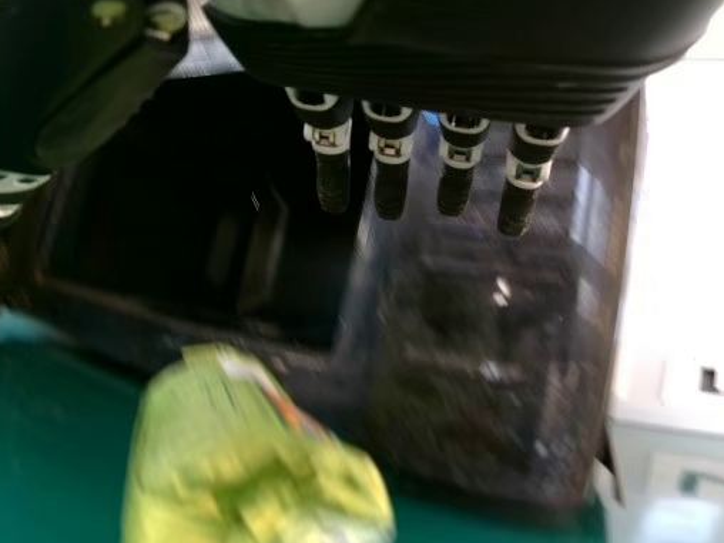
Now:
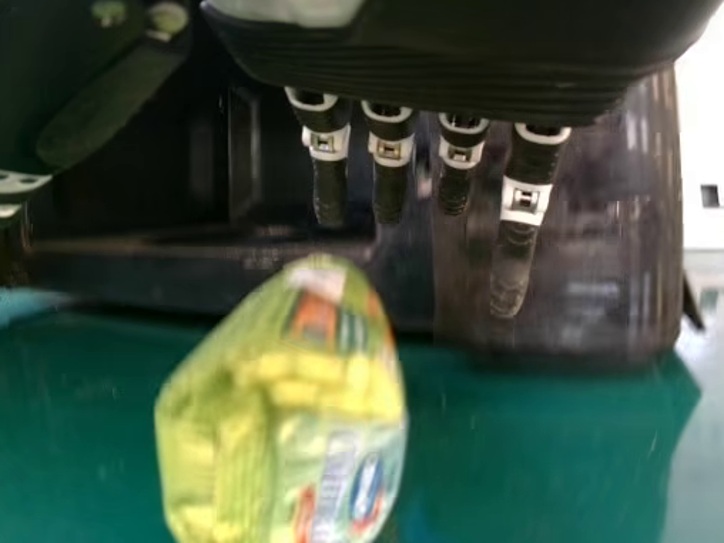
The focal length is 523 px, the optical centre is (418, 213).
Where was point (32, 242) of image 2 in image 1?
[45, 277]
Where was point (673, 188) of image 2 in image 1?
[606, 358]
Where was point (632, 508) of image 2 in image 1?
out of view
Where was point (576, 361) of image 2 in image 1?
[482, 504]
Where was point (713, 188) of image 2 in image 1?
[711, 373]
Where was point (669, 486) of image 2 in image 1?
out of view
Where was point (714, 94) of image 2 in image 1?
out of view
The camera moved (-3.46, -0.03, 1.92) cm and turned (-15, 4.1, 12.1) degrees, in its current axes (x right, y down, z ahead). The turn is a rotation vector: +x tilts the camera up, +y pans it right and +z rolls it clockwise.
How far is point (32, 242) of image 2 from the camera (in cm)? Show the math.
Match in image 1: (45, 277)
Lens distortion: too large to triangulate
Estimated depth ~ 32.4 cm
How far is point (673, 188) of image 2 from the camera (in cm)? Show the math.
Match in image 1: (606, 358)
Lens distortion: too large to triangulate
Estimated depth ~ 19.6 cm
